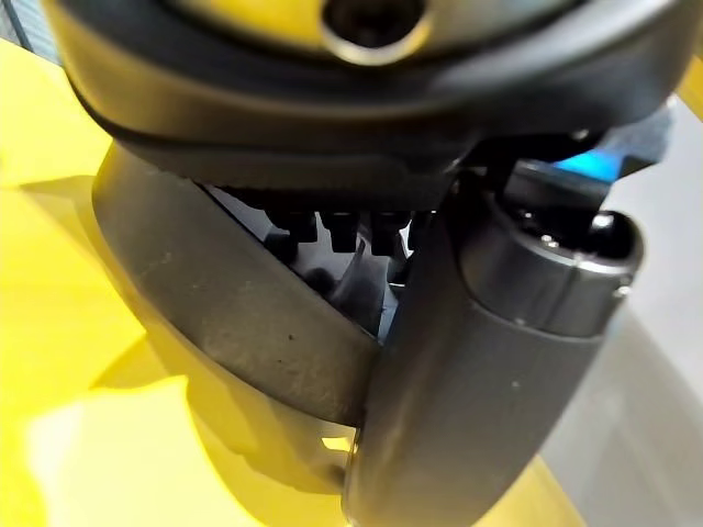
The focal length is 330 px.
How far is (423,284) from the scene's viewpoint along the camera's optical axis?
0.198 feet

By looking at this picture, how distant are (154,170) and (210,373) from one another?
5.9 cm

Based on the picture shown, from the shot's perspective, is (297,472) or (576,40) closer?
(576,40)

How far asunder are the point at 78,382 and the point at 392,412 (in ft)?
0.248

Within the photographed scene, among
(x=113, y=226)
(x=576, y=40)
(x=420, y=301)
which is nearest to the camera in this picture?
(x=576, y=40)

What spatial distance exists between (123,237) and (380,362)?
0.256 ft

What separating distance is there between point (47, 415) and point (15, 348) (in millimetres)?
18

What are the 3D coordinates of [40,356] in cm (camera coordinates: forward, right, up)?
(7.7, -7.7, -1.9)

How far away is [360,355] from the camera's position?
0.279 ft

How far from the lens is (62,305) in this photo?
0.086 metres

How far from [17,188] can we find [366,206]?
104 millimetres

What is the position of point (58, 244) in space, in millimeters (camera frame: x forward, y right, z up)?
(94, -88, 10)

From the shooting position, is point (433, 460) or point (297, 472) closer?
point (433, 460)

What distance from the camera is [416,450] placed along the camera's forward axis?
0.065 m

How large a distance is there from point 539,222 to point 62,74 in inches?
7.49

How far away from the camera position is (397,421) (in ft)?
0.214

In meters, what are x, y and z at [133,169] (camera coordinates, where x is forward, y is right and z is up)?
(0.089, -0.063, 0.029)

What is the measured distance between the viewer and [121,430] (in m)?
0.079

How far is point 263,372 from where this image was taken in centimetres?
9.0

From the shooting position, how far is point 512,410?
0.058 m

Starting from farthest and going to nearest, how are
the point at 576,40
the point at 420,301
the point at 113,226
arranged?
1. the point at 113,226
2. the point at 420,301
3. the point at 576,40

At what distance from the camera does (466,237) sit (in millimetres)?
52

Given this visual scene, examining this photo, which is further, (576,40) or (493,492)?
(493,492)
